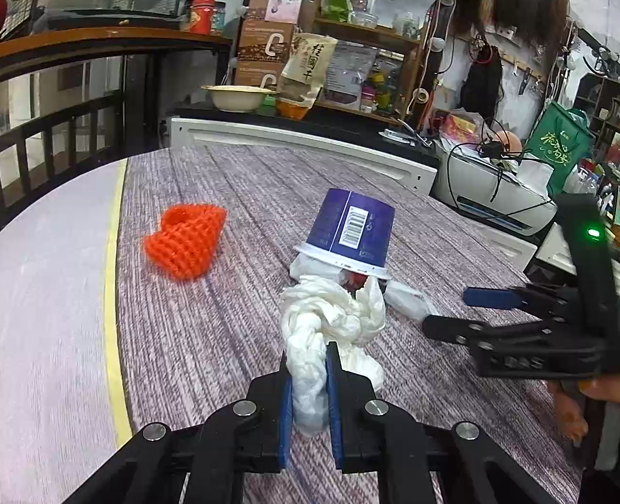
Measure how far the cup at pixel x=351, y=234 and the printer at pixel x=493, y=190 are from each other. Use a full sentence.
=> The direct distance between the cup at pixel x=351, y=234 and the printer at pixel x=493, y=190 works out to 674 millimeters.
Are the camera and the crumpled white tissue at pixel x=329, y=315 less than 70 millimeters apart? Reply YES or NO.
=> NO.
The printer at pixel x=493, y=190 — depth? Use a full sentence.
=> In this image, the depth of the printer at pixel x=493, y=190 is roughly 688 millimeters.
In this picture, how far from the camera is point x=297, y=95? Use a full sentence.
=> Judging by eye, point x=297, y=95 is 748 millimeters from the camera.
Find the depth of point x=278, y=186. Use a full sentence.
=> The range from the camera to point x=278, y=186 is 442 millimeters.
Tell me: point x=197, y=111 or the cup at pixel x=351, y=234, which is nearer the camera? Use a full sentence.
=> Point x=197, y=111 and the cup at pixel x=351, y=234 differ in depth, and the closer of them is the cup at pixel x=351, y=234.
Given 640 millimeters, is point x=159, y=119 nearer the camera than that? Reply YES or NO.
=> NO.
